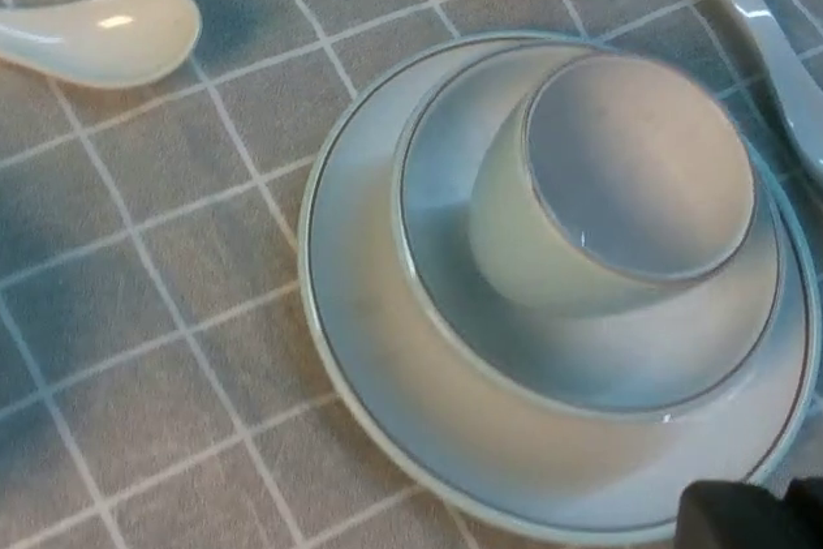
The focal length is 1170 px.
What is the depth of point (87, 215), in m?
0.380
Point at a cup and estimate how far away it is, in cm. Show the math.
Position in the image: (615, 187)
Edges: (473, 253), (732, 124)
Size in the image = √((732 - 473)² + (253 - 124)²) = 289 px
Actual size ≈ 8.4 cm
Distance = focal length · actual size / size in the image = 1170 · 8.4 / 289 = 34.0 cm
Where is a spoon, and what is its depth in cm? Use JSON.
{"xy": [111, 39], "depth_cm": 38.6}
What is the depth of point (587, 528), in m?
0.364
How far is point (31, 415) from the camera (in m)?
0.355
